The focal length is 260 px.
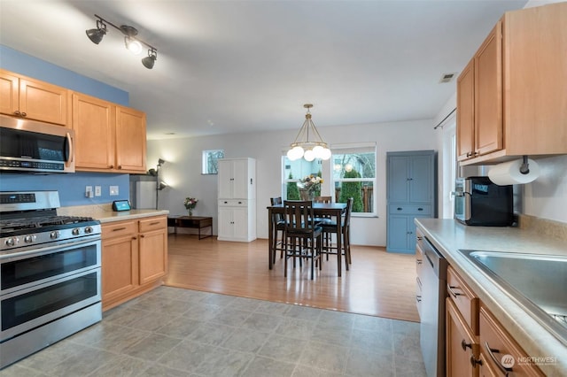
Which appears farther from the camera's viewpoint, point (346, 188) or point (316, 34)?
point (346, 188)

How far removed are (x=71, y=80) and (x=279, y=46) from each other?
2274 mm

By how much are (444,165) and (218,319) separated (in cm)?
398

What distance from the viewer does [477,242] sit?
149cm

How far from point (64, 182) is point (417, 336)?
11.8 feet

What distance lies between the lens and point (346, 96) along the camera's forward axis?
143 inches

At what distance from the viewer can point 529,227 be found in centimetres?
181

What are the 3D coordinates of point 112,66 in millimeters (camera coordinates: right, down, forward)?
(-1760, -1251, 2691)

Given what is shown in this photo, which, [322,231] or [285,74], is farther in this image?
[322,231]

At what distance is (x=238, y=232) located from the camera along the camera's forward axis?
583 centimetres

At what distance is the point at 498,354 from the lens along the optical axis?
80 centimetres

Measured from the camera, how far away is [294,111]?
431cm

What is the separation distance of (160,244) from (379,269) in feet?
9.77

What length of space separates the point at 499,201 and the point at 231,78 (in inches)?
110

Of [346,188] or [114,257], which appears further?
[346,188]

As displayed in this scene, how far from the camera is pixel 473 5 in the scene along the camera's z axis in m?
1.78

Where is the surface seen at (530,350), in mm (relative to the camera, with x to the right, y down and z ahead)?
(580, 380, 616)

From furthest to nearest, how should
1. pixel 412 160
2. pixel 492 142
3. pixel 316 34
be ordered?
1. pixel 412 160
2. pixel 316 34
3. pixel 492 142

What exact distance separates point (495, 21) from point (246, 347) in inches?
122

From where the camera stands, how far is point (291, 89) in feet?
11.0

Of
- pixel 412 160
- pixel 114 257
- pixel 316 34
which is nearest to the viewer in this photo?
pixel 316 34

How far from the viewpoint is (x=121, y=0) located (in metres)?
1.73

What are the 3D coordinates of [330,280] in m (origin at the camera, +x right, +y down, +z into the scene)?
(0.61, 1.19, 3.37)
